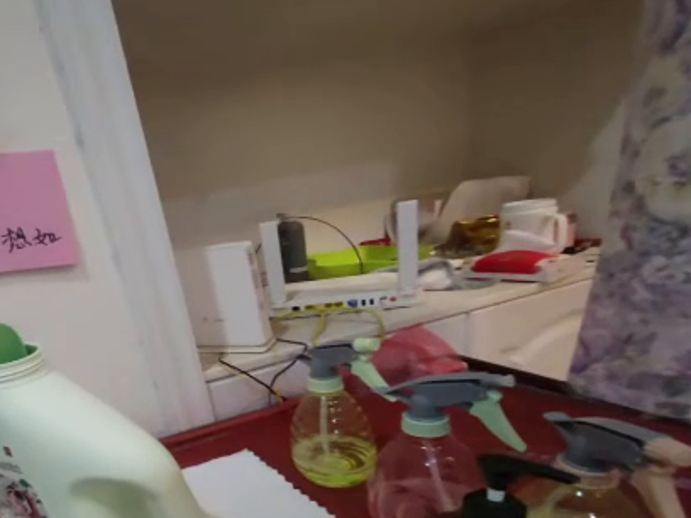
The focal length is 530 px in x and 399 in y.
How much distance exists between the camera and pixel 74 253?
48.7 cm

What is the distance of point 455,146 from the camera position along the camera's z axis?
1365 millimetres

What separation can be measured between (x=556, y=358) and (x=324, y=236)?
1.466 feet

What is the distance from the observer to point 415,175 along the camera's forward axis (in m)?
1.29

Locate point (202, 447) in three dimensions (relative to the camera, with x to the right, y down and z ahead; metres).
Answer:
(-0.141, 0.272, 0.552)

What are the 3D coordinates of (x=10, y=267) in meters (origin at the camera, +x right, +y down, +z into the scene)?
(-0.301, -0.004, 0.448)

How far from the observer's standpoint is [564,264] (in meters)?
0.97

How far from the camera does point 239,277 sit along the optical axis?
0.64m

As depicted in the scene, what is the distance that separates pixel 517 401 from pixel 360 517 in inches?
12.57

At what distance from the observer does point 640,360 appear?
26.62 inches

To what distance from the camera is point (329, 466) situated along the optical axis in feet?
1.67

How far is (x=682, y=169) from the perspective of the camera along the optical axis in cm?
62.0

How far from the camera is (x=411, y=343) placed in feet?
2.54

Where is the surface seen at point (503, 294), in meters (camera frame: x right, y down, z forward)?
(0.213, 0.076, 0.922)

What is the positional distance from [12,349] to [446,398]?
0.30 m
